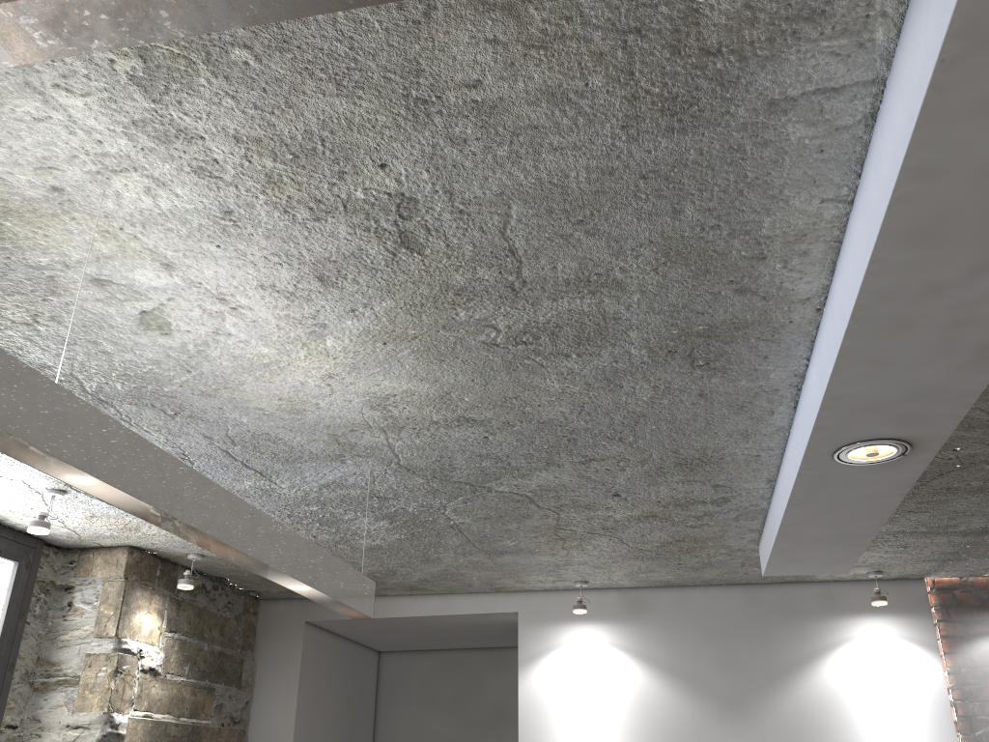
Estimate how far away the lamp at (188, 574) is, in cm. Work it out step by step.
Opposite edges: (194, 553), (184, 590)
Actual size ≈ 18.8 cm
Size in pixels = sqrt((194 - 184)^2 + (590 - 553)^2) = 38 px
Focal length ≈ 860 px
Depth = focal length * actual size / size in pixels = 860 * 18.8 / 38 = 425.5 cm
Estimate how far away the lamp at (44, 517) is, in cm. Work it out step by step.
Opposite edges: (57, 488), (35, 536)
Actual size ≈ 20.1 cm
Size in pixels = sqrt((57 - 35)^2 + (536 - 488)^2) = 53 px
Depth = focal length * actual size / size in pixels = 860 * 20.1 / 53 = 326.2 cm
